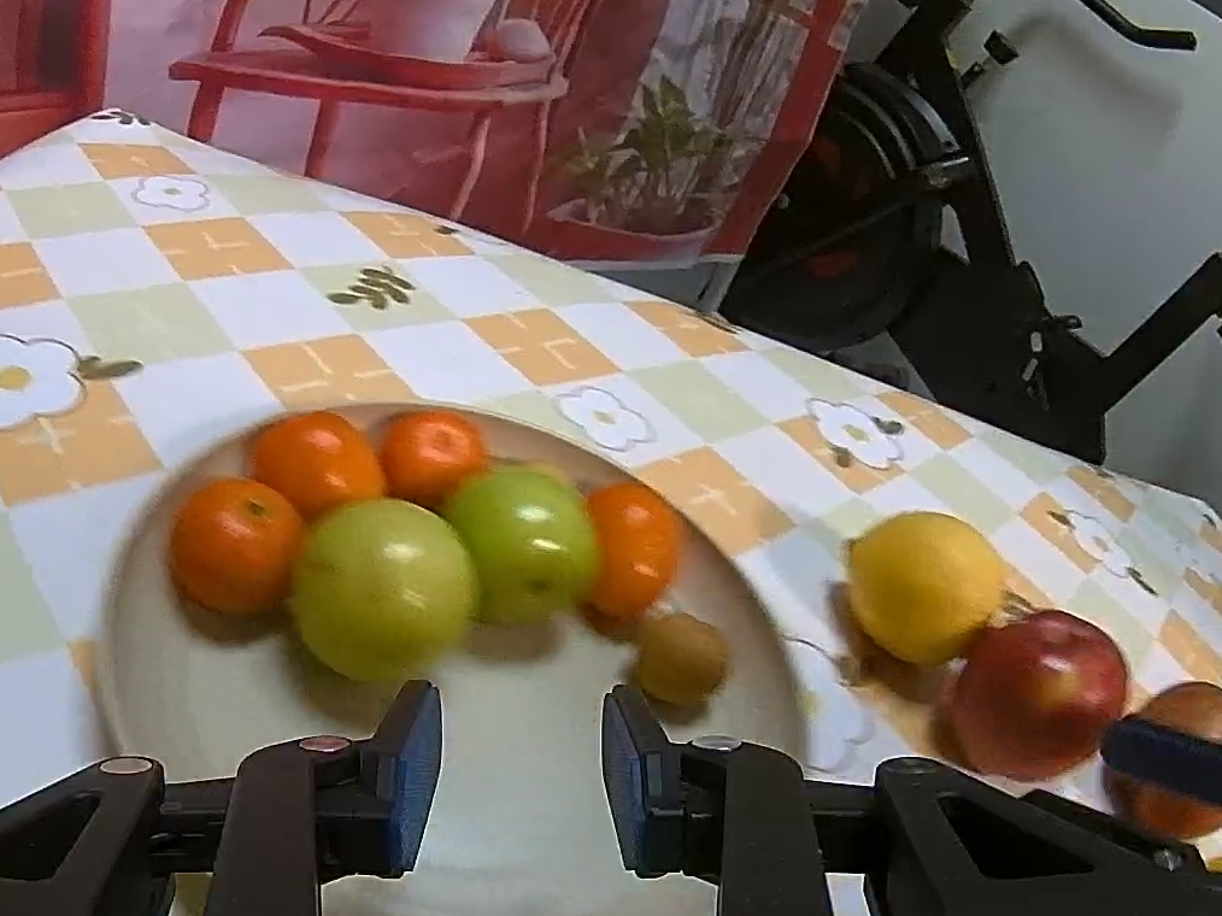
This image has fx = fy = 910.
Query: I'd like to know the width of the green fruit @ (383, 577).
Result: 4.5 cm
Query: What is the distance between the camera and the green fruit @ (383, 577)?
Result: 21.4 cm
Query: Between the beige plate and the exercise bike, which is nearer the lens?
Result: the beige plate
